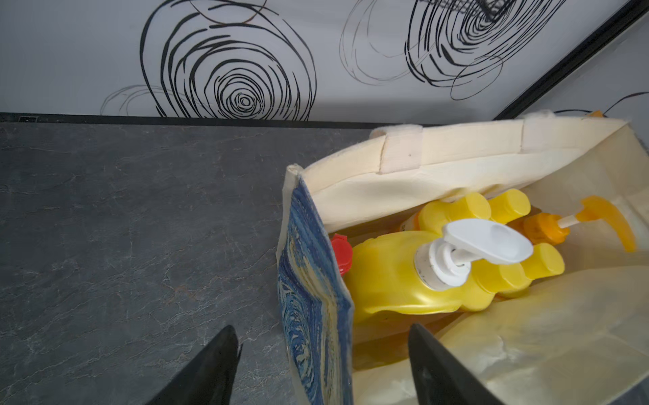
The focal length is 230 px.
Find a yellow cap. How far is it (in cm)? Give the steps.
Pixel: (510, 206)
Edges: (503, 193), (514, 219)
Span in pixels = sqrt((514 - 503)**2 + (219 - 193)**2) = 28 px
True span ~ 2.6 cm
Depth = focal length * true span / span in pixels = 230 * 2.6 / 28 = 21.4 cm
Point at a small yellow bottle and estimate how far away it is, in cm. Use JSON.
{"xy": [438, 213], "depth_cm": 23.3}
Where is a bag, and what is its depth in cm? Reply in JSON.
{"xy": [555, 346], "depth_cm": 17.5}
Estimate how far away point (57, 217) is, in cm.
32.1
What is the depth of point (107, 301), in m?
0.30
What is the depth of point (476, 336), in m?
0.19
